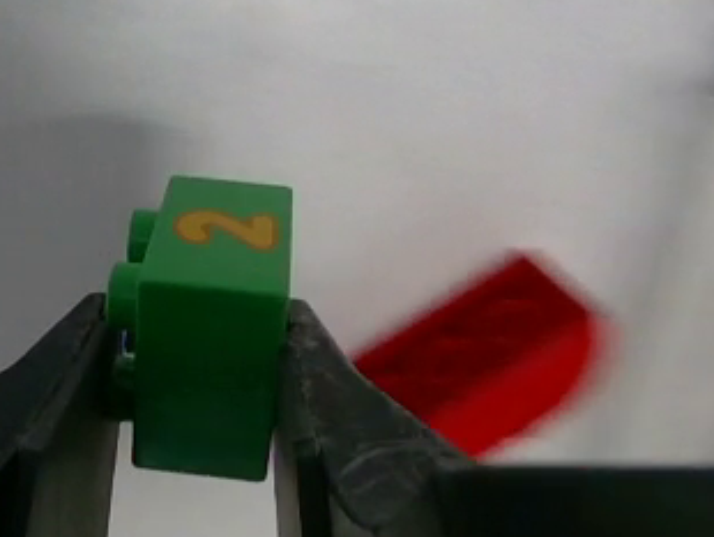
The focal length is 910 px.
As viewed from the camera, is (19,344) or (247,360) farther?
(19,344)

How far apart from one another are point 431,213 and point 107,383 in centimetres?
9.4

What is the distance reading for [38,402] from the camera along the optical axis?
94 mm

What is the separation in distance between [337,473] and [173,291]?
45mm

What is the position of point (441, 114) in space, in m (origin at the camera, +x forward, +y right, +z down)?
(0.188, 0.017, -0.032)

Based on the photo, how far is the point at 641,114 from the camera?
0.670 ft

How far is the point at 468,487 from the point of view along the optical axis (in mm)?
39

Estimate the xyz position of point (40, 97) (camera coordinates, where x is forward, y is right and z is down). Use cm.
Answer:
(16.0, -5.8, -3.1)

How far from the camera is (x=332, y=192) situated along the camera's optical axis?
18.9 cm

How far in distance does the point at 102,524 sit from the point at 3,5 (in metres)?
0.090

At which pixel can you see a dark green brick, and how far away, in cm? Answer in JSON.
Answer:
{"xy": [206, 321], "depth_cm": 11.7}

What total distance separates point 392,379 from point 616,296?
6.1 cm

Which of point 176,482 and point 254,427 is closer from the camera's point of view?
point 254,427

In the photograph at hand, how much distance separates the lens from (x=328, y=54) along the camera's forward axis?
0.174 meters

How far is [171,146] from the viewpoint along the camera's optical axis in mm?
173

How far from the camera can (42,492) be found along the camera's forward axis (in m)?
0.084

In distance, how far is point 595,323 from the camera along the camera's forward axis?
0.196m

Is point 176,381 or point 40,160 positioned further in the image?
point 40,160

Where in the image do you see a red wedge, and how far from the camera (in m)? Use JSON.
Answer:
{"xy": [480, 353], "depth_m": 0.201}
